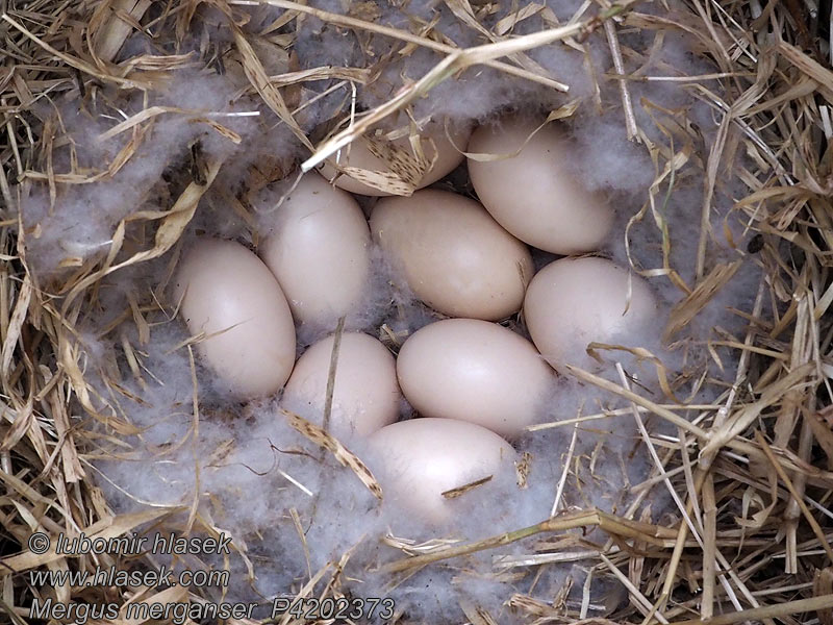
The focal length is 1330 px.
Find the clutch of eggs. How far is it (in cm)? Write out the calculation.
Pixel: (439, 272)
Opposite edges: (198, 347), (635, 276)
Apparent span = √((635 - 198)² + (347 - 276)²) = 443 px
True span ≈ 16.4 cm
Distance from the camera = focal length × true span / apparent span = 1330 × 16.4 / 443 = 49.2 cm
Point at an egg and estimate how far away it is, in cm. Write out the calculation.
Pixel: (454, 253)
Opposite edges: (377, 203), (521, 299)
Apparent span = √((521 - 377)² + (299 - 203)²) = 173 px
True span ≈ 6.6 cm
Distance from the camera = focal length × true span / apparent span = 1330 × 6.6 / 173 = 50.7 cm
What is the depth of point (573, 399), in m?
0.487
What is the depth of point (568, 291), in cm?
48.9
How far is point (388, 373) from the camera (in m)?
0.505
